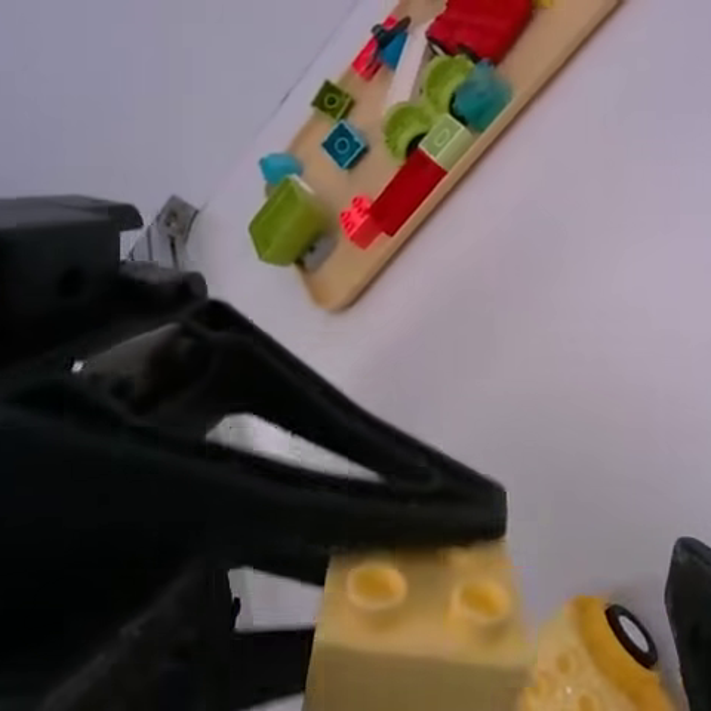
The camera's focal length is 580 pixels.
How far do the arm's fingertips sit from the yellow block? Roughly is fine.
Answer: 17 millimeters
